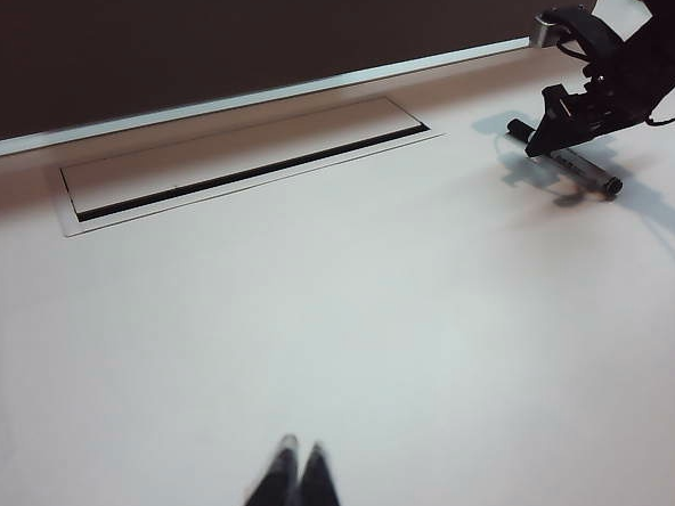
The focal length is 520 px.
* **lens-to-pixel (190, 309) distance:** 0.376 m
* **pixel (392, 288) depth value:** 0.399 m
* **range pixel (298, 325) to pixel (420, 459):** 0.124 m
* **farther of pixel (298, 325) and pixel (481, 480):** Pixel (298, 325)
